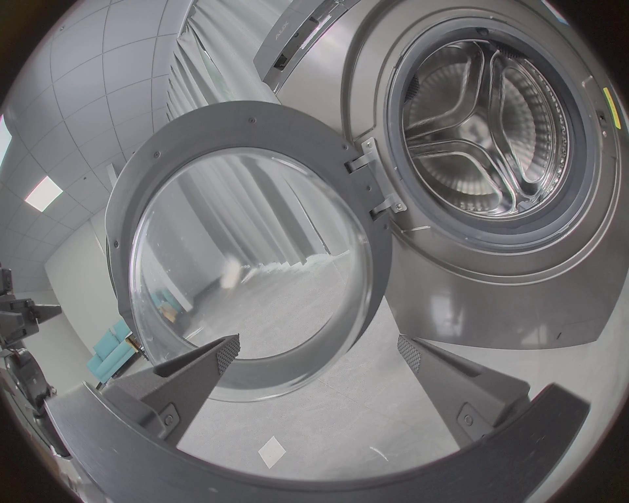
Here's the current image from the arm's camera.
(1) Depth estimate for the point at (300, 95), please. Reply in plain English.
Solution: About 244 millimeters from the camera.
(2) distance from camera to the point at (377, 396)? Reply in plain English.
Solution: Approximately 351 millimeters.
(3) Has the point at (441, 251) got more than 400 millimeters of space between it and the camera? Reply YES or NO.
Solution: NO
(4) the depth at the point at (361, 232)? Reply in plain English.
Solution: The camera is 244 millimeters from the point at (361, 232).
(5) How far back from the lens is the point at (447, 301)? Reply in plain English.
Solution: Close to 295 millimeters.
(6) Tell me: the point at (239, 321) or the point at (436, 324), which is nearer the camera? Reply in plain English.
Solution: Looks like the point at (436, 324).
(7) Kindly provide the distance between the point at (377, 396) and the point at (239, 321). Reply in plain English.
Solution: About 1146 millimeters apart.
